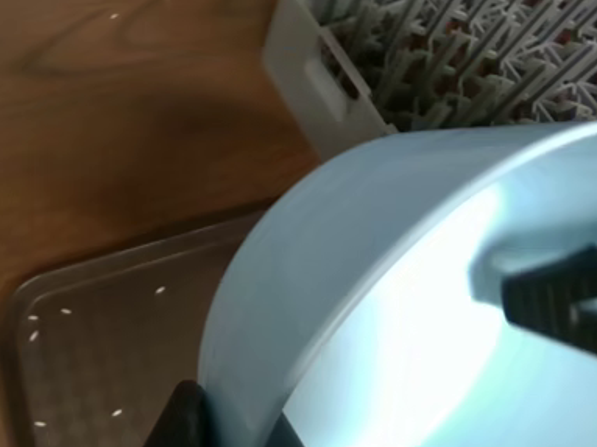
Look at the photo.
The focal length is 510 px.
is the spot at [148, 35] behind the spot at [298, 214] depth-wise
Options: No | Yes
Yes
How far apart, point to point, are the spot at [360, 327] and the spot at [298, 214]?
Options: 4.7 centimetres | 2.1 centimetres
4.7 centimetres
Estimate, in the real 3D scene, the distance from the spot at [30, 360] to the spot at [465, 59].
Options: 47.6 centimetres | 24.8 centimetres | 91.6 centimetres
47.6 centimetres
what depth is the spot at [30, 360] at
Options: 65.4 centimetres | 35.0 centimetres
35.0 centimetres
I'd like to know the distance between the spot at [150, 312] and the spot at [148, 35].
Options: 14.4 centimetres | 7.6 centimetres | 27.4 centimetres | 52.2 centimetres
27.4 centimetres
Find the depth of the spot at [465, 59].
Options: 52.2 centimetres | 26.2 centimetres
52.2 centimetres
